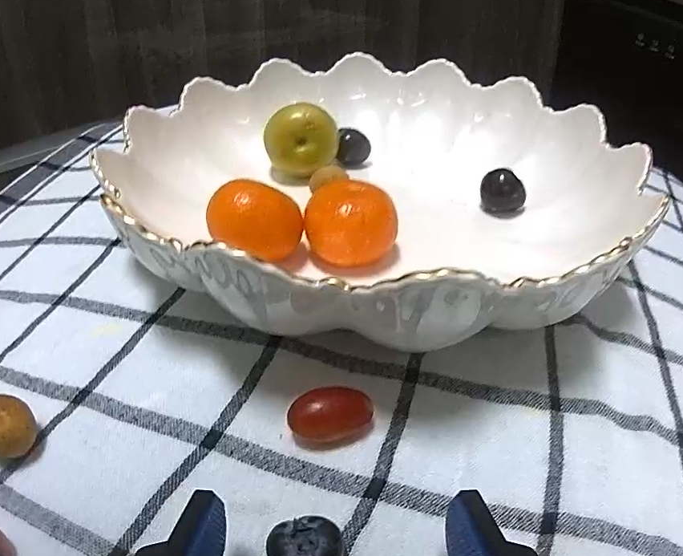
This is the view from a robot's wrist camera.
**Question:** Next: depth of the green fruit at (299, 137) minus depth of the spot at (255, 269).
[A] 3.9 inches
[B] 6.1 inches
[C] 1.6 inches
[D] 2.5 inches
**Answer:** [B] 6.1 inches

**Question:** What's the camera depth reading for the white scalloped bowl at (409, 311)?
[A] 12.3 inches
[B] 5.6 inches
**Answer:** [B] 5.6 inches

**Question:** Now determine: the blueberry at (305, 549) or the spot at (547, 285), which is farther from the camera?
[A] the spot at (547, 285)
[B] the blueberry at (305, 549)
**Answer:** [A] the spot at (547, 285)

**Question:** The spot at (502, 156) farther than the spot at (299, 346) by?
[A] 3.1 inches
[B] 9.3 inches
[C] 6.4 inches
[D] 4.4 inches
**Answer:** [D] 4.4 inches

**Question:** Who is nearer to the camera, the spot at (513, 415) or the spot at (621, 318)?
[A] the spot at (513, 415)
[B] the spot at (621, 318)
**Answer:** [A] the spot at (513, 415)

